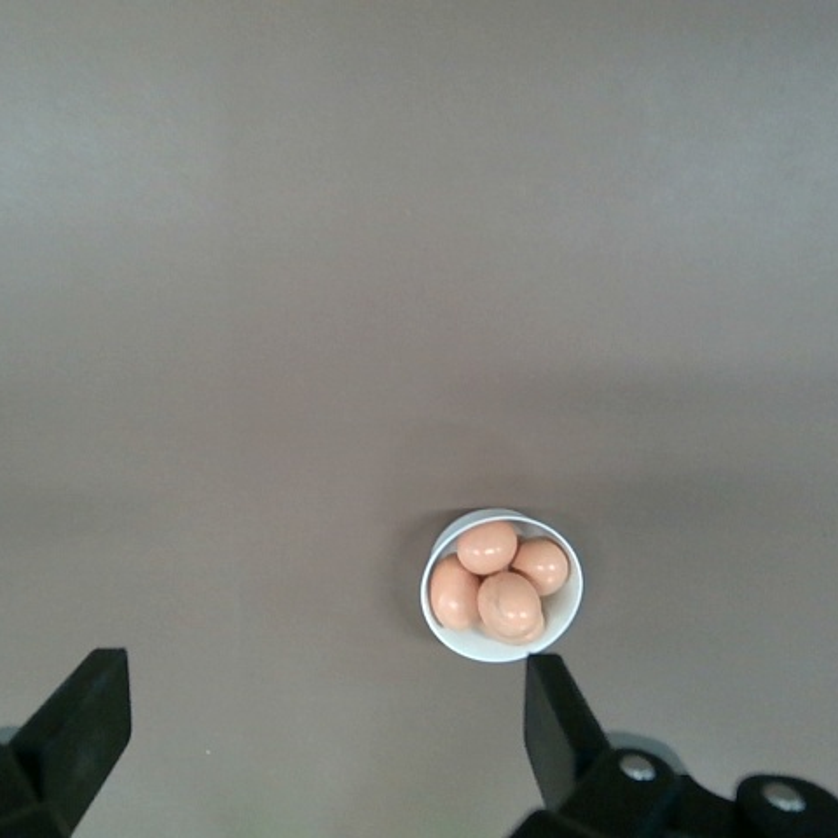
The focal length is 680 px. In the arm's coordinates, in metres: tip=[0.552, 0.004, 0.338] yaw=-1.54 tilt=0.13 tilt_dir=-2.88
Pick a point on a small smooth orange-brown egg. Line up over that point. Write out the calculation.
Small smooth orange-brown egg: pixel (453, 585)
Spot straight below the gripper: (344, 393)
Offset right in the image ≈ 0.075 m
Offset up in the image ≈ -0.134 m
Image right, in the arm's axes = (cos(yaw), sin(yaw)) = (cos(-1.54), sin(-1.54)) = (0.031, -1.000)
Image up, in the arm's axes = (-sin(yaw), cos(yaw)) = (1.000, 0.031)
Move = offset right × image right + offset up × image up = 0.075 × (0.031, -1.000) + (-0.134) × (1.000, 0.031) = (-0.132, -0.079) m
Goal = tip + move = (0.552, 0.004) + (-0.132, -0.079) = (0.420, -0.075) m
Distance to move = √((-0.132)² + (-0.079)²) = 0.154 m
Already lined up (within 0.02 m)? 0.154 ≥ 0.02, so no
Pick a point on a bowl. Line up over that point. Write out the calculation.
Bowl: pixel (472, 645)
Spot straight below the gripper: (344, 393)
Offset right in the image ≈ 0.090 m
Offset up in the image ≈ -0.183 m
Image right, in the arm's axes = (cos(yaw), sin(yaw)) = (cos(-1.54), sin(-1.54)) = (0.031, -1.000)
Image up, in the arm's axes = (-sin(yaw), cos(yaw)) = (1.000, 0.031)
Move = offset right × image right + offset up × image up = 0.090 × (0.031, -1.000) + (-0.183) × (1.000, 0.031) = (-0.180, -0.096) m
Goal = tip + move = (0.552, 0.004) + (-0.180, -0.096) = (0.372, -0.092) m
Distance to move = √((-0.180)² + (-0.096)²) = 0.204 m
Already lined up (within 0.02 m)? 0.204 ≥ 0.02, so no
